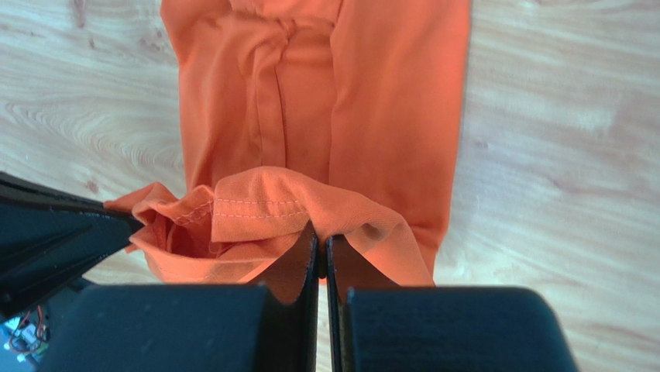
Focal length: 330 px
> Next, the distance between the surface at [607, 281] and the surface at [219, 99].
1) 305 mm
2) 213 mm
1)
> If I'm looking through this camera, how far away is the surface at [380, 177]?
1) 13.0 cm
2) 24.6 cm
2)
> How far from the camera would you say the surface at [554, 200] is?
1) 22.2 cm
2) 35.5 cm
1)
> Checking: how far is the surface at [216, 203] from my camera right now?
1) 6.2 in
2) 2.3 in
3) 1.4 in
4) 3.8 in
1)
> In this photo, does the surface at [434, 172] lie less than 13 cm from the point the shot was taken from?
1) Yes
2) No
2)
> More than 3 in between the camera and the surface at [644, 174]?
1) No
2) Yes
2)
